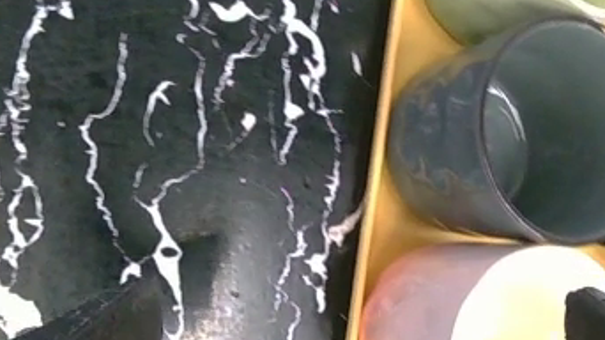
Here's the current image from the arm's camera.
**Question:** When the dark grey mug is dragged toward the photo's centre, which side of it leads, right or left?
**Answer:** left

**Question:** If the dark grey mug were moved across to the opposite side of the gripper, which way would it go in the image, left or right?
**Answer:** left

